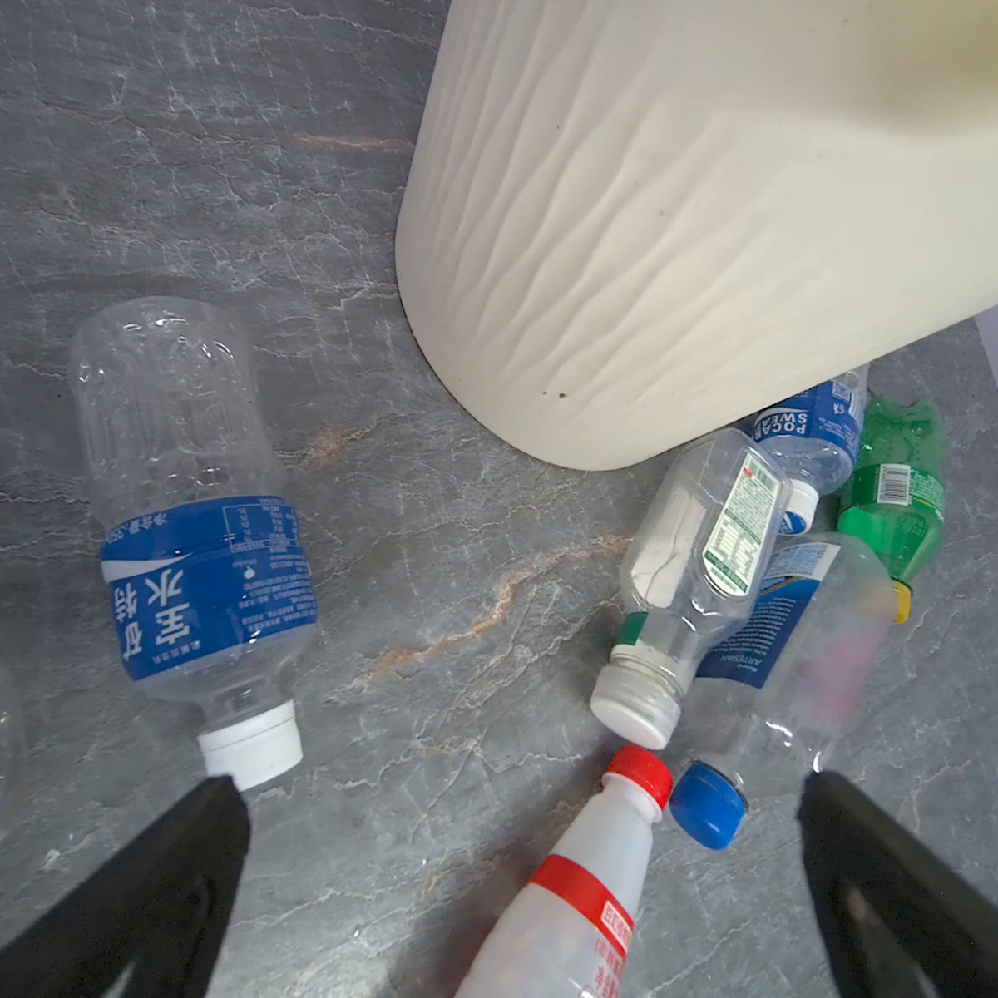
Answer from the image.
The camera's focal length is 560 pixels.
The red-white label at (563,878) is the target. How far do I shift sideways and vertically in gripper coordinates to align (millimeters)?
It's 23 mm right and 151 mm down in the gripper's frame.
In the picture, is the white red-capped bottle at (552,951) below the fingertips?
Yes.
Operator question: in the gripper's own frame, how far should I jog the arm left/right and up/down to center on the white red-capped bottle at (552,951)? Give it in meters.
It's 0.017 m right and 0.154 m down.
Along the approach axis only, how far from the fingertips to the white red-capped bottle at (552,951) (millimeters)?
About 56 mm.
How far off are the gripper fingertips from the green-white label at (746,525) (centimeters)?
I'd put it at 23.9 cm.
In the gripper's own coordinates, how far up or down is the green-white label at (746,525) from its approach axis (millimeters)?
It's 59 mm down in the gripper's frame.
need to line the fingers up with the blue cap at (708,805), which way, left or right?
That's right.
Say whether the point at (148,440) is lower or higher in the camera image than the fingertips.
The point at (148,440) is higher in the camera image.
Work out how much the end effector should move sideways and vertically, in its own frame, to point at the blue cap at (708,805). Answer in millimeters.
The alignment correction needed for the blue cap at (708,805) in the end effector's frame is 94 mm right and 152 mm down.
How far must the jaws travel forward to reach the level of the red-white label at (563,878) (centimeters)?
About 7.9 cm.
